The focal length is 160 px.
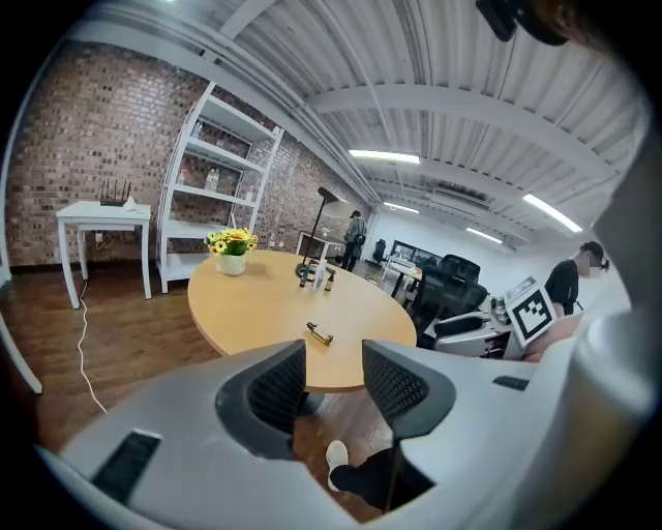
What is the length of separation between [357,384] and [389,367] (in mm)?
296

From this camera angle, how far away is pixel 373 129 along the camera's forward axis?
2.35m

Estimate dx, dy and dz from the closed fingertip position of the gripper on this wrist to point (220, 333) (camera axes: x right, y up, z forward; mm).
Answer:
(-268, -114, 181)

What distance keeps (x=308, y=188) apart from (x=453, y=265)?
120.25 inches

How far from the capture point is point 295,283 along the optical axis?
0.69 meters

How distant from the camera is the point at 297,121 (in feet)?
7.23

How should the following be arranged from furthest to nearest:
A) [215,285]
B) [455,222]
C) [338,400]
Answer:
[455,222], [338,400], [215,285]

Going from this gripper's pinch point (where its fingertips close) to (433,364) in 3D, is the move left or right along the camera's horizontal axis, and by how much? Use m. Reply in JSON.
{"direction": "right", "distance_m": 0.039}

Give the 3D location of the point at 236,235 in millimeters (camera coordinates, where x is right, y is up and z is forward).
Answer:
(-381, 97, 543)

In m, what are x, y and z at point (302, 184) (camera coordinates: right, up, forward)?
(-0.664, 1.559, 3.000)

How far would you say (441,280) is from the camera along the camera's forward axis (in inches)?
41.85

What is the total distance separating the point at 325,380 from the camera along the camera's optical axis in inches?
10.94

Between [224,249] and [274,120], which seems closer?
[224,249]

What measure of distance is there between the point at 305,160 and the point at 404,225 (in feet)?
12.82

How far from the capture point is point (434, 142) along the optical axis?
6.624 feet

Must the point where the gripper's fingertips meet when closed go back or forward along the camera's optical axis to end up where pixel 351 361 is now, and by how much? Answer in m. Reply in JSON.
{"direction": "forward", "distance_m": 0.241}

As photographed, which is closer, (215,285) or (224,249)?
(215,285)

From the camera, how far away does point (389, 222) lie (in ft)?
17.55

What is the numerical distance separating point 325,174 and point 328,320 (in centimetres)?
369.3

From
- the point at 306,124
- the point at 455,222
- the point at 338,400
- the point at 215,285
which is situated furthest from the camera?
the point at 455,222

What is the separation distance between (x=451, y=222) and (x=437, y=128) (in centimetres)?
374.3

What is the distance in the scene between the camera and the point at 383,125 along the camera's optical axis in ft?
7.07

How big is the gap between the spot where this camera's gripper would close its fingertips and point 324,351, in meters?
0.31

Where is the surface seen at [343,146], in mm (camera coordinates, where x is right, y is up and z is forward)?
(204, 2563, 3057)

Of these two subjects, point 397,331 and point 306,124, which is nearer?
point 397,331

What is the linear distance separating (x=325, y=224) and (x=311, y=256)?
0.95 metres

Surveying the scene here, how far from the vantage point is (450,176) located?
2424 millimetres
